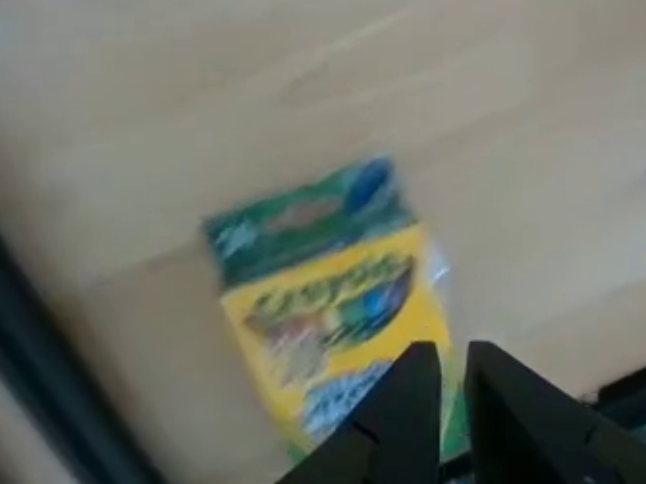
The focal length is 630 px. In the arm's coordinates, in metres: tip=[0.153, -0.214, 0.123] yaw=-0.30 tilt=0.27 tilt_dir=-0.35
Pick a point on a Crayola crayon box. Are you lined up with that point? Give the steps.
Crayola crayon box: at (332, 270)
Spot straight below the gripper: (317, 194)
Offset right in the image ≈ 0.000 m
Offset up in the image ≈ -0.020 m
Image right, in the arm's axes = (cos(yaw), sin(yaw)) = (cos(-0.30), sin(-0.30)) = (0.955, -0.296)
Image up, in the arm's axes = (-sin(yaw), cos(yaw)) = (0.296, 0.955)
Move = offset right × image right + offset up × image up = 0.000 × (0.955, -0.296) + (-0.020) × (0.296, 0.955) = (-0.006, -0.019) m
New position = tip + move = (0.153, -0.214) + (-0.006, -0.019) = (0.147, -0.233) m
Distance to move = √((-0.006)² + (-0.019)²) = 0.01992 m
Lined up (within 0.02 m)? 0.01992 < 0.02, so yes
